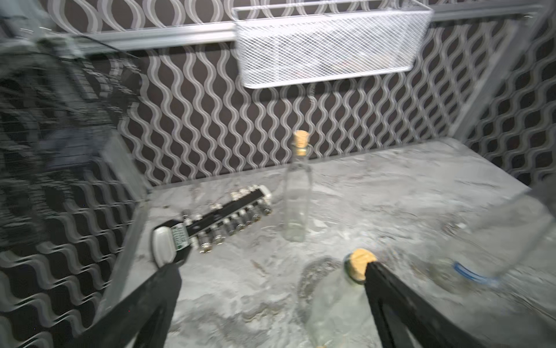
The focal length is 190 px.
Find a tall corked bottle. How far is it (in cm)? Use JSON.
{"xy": [298, 180], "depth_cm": 35.8}
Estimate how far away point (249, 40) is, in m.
0.364
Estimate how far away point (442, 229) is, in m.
0.490
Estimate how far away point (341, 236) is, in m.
0.486
